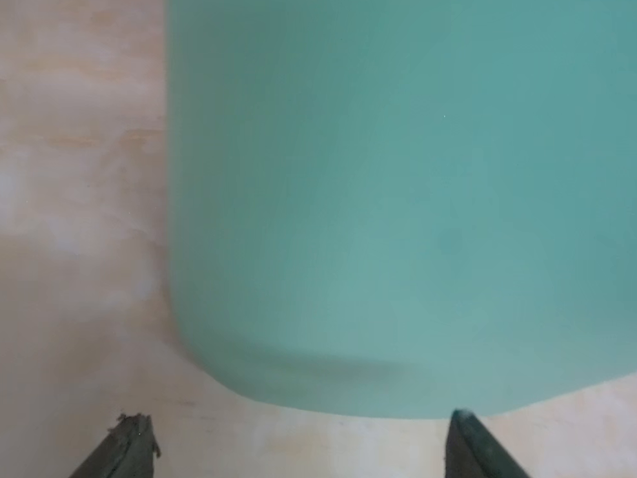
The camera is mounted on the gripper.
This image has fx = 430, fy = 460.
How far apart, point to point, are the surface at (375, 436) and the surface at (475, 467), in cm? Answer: I'd say 12.0 cm.
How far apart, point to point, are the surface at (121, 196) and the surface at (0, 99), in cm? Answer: I'd say 8.7 cm.
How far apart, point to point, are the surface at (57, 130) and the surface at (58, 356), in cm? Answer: I'd say 11.6 cm.
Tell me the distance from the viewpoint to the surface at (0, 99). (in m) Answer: The camera is 0.218 m from the surface at (0, 99).
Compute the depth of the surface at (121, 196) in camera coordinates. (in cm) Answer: 21.3 cm, roughly.
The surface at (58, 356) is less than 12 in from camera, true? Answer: Yes
